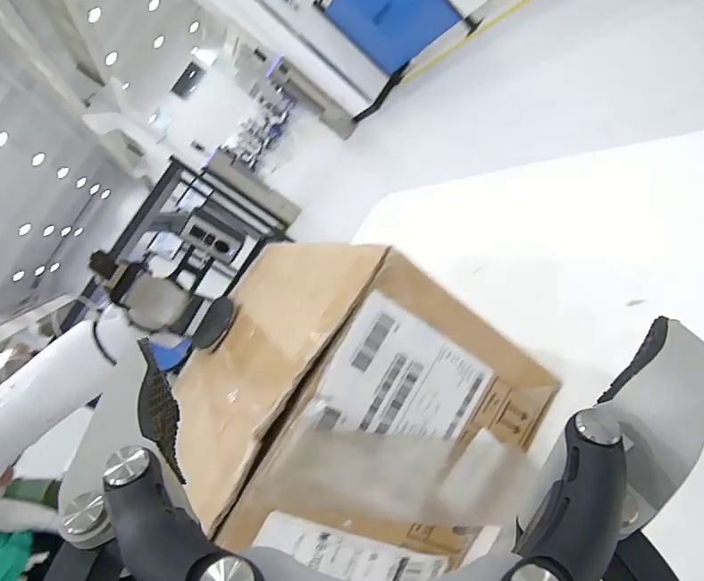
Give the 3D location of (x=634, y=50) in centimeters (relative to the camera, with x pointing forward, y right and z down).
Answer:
(155.5, 110.5, -95.8)

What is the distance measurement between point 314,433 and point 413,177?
9.004ft

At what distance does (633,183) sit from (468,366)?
215 mm

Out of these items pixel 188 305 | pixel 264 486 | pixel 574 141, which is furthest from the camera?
pixel 574 141

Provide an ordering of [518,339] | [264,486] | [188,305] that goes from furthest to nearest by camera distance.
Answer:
1. [188,305]
2. [518,339]
3. [264,486]

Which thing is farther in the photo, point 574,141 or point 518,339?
point 574,141

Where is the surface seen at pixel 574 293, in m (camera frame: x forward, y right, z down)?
(0.309, 0.165, 0.003)

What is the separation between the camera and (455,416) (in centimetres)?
24.2

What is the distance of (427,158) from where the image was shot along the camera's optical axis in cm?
279.1

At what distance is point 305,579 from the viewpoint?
6.1cm

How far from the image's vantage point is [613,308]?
272 mm

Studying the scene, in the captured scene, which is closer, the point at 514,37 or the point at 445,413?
the point at 445,413

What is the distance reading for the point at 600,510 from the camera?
60 mm

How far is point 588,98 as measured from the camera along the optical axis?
1648 millimetres

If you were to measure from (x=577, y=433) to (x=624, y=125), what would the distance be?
5.618 feet

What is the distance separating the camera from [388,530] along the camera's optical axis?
0.763 ft

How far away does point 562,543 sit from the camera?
0.058 meters

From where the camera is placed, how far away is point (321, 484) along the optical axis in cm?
21.6

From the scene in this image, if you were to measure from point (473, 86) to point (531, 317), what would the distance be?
2943 mm

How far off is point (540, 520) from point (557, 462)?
11mm

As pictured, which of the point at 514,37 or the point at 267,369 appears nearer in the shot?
the point at 267,369

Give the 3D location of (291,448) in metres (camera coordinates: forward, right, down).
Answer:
(0.211, -0.031, 0.077)

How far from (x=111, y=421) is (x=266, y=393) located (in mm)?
146
